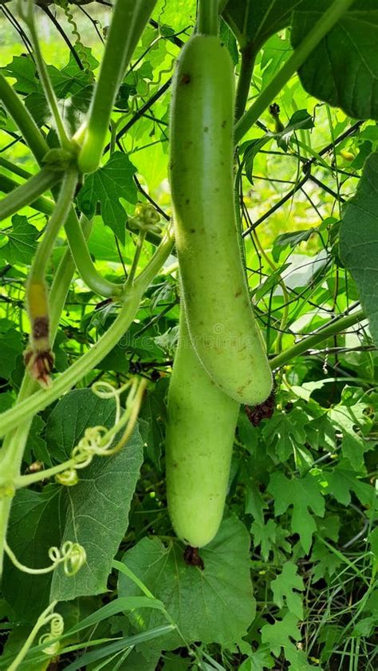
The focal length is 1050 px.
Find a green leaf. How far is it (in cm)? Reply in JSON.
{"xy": [92, 493], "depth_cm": 116.6}
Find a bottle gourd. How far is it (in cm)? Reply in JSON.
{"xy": [211, 223], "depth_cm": 93.2}
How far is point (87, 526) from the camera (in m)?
1.15
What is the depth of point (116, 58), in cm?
85.6
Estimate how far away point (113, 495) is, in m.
1.14
